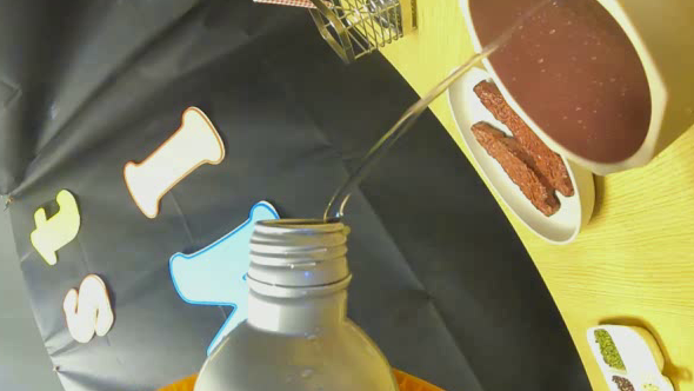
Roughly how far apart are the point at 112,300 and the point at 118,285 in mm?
52

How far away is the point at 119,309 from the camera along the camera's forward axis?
75.2 centimetres

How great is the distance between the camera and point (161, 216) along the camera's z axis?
2.492ft

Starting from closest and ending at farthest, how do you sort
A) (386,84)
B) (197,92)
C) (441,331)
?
(441,331) < (386,84) < (197,92)

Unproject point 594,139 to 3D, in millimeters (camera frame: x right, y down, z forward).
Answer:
(73, -20, 95)

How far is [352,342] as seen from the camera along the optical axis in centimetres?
10.0

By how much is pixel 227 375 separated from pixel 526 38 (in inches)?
5.91

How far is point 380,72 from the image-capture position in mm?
673

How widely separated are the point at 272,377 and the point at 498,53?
0.133 meters

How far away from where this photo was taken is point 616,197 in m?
0.235

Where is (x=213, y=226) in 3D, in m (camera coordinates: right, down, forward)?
(-0.257, 0.068, 0.713)

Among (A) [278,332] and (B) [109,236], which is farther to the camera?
(B) [109,236]

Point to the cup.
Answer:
(598, 46)

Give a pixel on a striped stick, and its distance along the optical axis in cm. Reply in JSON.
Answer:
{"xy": [285, 0], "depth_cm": 33.2}

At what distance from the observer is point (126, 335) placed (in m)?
0.731

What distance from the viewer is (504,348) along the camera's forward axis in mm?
523

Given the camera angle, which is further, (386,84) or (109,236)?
(109,236)

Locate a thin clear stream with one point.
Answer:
(407,120)

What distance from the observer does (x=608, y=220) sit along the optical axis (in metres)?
0.258

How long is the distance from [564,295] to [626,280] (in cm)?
17.1
